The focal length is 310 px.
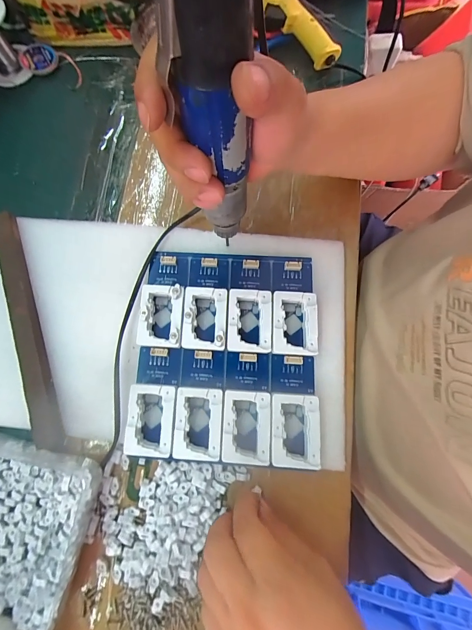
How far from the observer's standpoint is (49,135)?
13.68 inches

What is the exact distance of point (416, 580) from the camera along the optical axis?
428mm

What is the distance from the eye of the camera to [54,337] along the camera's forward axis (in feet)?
0.979

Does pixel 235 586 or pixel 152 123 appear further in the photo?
pixel 235 586

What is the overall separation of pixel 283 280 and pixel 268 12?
0.322 m

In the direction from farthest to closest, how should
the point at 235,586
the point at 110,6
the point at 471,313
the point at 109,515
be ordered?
the point at 110,6, the point at 109,515, the point at 471,313, the point at 235,586

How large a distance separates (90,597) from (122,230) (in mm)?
326

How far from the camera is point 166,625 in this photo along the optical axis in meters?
0.268

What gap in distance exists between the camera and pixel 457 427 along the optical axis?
237 millimetres

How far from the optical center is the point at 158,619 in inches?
10.49

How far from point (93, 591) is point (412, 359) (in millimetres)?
327

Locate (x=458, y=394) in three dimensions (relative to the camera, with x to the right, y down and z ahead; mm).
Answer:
(158, 55, 243)

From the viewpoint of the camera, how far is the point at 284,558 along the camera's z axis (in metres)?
0.222

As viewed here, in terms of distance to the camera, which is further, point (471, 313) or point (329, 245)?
point (329, 245)

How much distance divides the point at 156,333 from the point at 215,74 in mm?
219

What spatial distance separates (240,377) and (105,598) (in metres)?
0.213

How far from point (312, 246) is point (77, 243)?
24.5cm

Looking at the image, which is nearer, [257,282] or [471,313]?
[471,313]

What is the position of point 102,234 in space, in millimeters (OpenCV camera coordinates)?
(-142, -85, 312)

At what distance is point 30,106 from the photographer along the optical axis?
0.351m

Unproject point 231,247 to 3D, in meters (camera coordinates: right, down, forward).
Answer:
(-0.005, -0.070, 0.315)

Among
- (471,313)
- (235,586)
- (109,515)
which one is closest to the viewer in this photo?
(235,586)

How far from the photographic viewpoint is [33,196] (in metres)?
0.338
